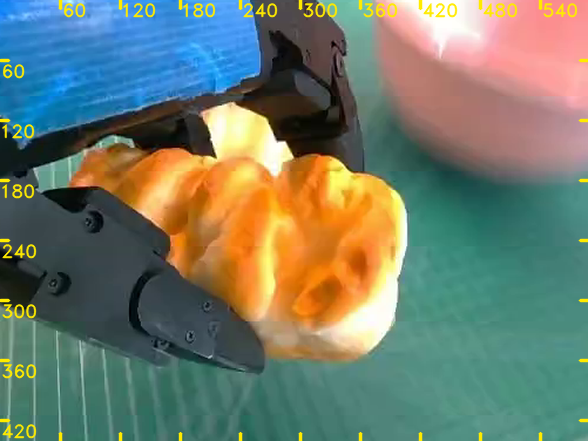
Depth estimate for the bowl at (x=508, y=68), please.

~21.2 cm

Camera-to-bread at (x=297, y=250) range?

~11.4 cm

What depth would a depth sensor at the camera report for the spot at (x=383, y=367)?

~21.8 cm

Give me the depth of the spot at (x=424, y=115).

~25.9 cm

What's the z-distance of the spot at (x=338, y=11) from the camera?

~44.8 cm

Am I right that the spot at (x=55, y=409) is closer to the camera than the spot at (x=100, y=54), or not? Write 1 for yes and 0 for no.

0

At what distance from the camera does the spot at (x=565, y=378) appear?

~22.8 cm

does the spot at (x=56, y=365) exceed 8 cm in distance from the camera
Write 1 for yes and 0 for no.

1

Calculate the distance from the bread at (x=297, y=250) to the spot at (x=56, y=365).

~14.6 cm

